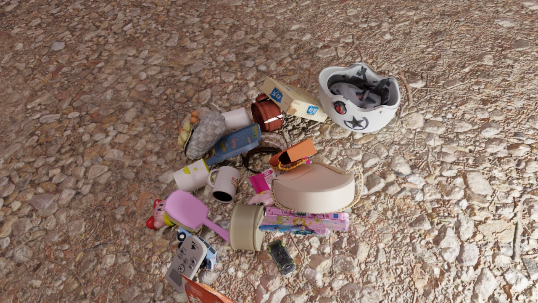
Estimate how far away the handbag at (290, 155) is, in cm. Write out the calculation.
Opposite edges: (271, 167), (314, 145)
True size ≈ 13.9 cm
Apparent size = √((314 − 271)² + (167 − 145)²) = 48 px
Focal length ≈ 390 px
Distance = focal length × true size / apparent size = 390 × 13.9 / 48 = 112.9 cm
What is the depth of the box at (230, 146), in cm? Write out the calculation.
Opposite edges: (205, 161), (261, 137)
True size ≈ 19.5 cm
Apparent size = √((261 − 205)² + (161 − 137)²) = 61 px
Distance = focal length × true size / apparent size = 390 × 19.5 / 61 = 124.7 cm
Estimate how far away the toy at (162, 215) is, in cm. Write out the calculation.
Opposite edges: (146, 226), (194, 229)
True size ≈ 14.5 cm
Apparent size = √((194 − 146)² + (229 − 226)²) = 48 px
Distance = focal length × true size / apparent size = 390 × 14.5 / 48 = 117.8 cm
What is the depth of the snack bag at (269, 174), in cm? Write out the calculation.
Opposite edges: (252, 186), (308, 160)
True size ≈ 19.5 cm
Apparent size = √((308 − 252)² + (186 − 160)²) = 62 px
Distance = focal length × true size / apparent size = 390 × 19.5 / 62 = 122.7 cm
